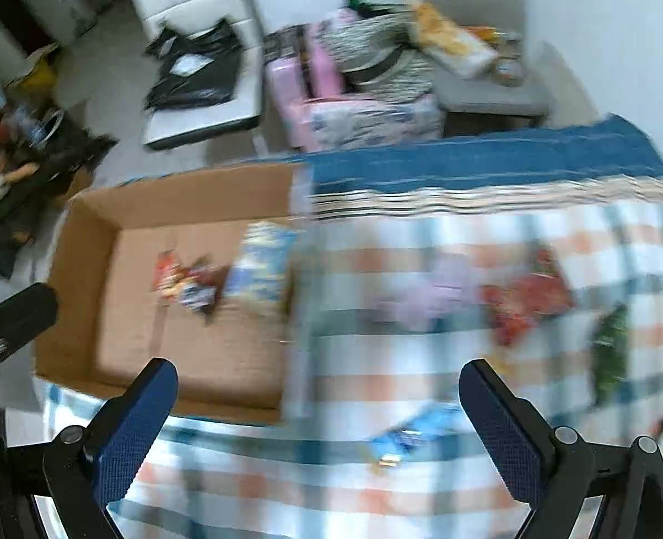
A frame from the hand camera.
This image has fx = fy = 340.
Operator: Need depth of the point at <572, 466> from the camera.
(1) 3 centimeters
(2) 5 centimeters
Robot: (2)
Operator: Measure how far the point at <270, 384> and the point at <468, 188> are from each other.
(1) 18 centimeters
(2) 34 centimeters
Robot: (2)
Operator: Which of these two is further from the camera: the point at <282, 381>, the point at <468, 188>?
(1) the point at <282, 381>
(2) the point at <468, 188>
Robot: (2)
